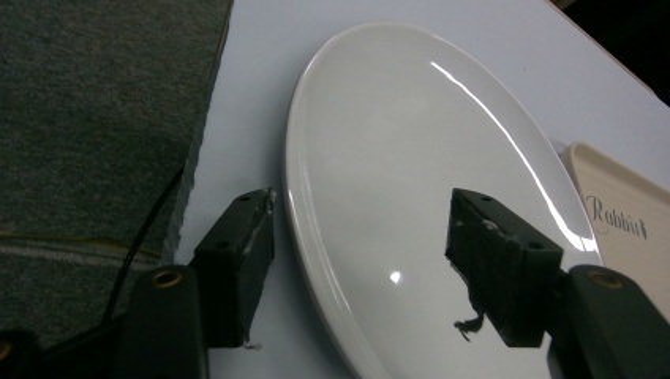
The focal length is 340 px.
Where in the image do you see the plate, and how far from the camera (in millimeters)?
[411, 158], 173 millimeters

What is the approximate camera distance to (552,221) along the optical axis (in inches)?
8.61

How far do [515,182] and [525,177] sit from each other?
0.55 inches

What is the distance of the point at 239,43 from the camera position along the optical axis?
140 millimetres

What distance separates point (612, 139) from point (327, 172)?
1.337ft

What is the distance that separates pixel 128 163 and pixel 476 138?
594 millimetres

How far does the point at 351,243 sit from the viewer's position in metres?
0.13

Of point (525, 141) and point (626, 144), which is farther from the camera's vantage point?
point (626, 144)

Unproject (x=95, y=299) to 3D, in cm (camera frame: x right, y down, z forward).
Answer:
(-36.1, 16.5, 51.2)

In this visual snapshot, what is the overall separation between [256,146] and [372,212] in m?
0.05

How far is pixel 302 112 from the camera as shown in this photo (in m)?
0.13

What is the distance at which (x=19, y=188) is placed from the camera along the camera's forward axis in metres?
0.50

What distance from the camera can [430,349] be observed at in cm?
13.3

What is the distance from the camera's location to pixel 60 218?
20.36 inches

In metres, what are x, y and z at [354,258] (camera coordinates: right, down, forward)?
(0.007, 0.026, 0.131)

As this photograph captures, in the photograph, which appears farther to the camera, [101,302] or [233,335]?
[101,302]

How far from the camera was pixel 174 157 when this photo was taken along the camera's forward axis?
25.63 inches
